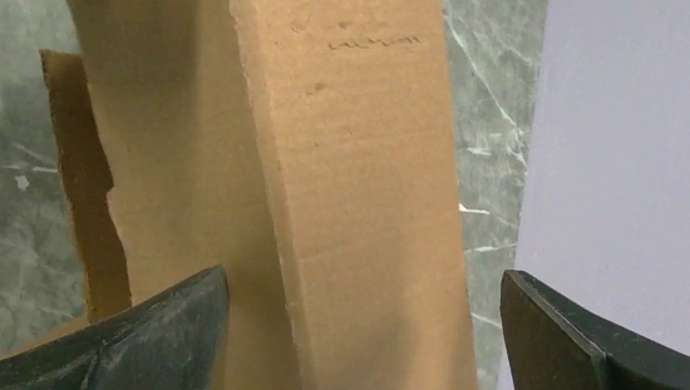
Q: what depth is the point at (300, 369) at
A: roughly 14.0 cm
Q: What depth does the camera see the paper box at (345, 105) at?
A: roughly 14.6 cm
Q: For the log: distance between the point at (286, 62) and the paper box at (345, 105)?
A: roughly 2.0 cm
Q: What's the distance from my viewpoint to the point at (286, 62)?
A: roughly 13.7 cm
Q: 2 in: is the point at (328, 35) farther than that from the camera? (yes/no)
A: yes
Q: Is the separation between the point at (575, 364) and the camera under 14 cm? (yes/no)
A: yes
